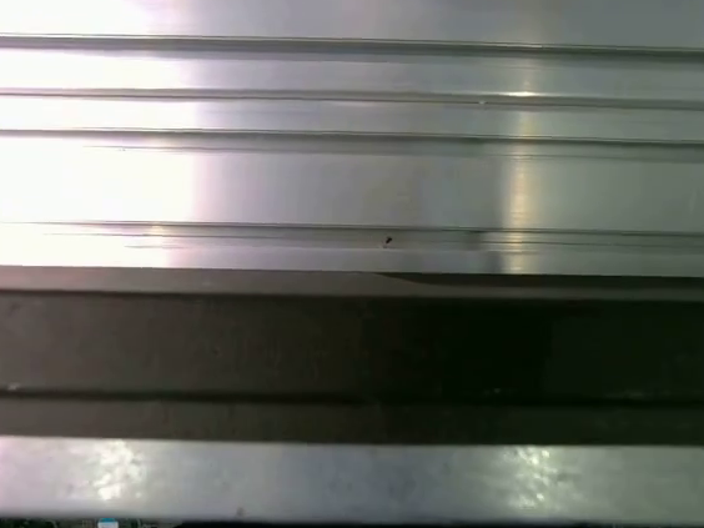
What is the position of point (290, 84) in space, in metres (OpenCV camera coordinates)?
(-0.027, -0.078, 0.212)

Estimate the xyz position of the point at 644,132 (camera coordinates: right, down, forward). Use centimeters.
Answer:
(12.9, -5.8, 21.9)

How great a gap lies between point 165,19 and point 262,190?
0.272 feet

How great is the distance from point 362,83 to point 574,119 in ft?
0.310

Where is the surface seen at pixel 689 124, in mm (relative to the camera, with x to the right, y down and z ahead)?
(149, -62, 219)

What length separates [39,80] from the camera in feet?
0.679

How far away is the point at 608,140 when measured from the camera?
0.722ft

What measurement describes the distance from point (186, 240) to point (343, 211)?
0.233 feet

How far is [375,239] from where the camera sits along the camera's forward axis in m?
0.221

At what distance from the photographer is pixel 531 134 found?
0.716 ft

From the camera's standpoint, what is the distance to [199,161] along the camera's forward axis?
21.4 centimetres

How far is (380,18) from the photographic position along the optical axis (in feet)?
0.695

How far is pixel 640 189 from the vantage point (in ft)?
0.729

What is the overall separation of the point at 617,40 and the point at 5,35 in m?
0.262

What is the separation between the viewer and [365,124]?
0.215m

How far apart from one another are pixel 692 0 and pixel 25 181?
297 millimetres

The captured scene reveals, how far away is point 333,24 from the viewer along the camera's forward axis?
21.2 cm

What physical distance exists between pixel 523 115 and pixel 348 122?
7.7cm
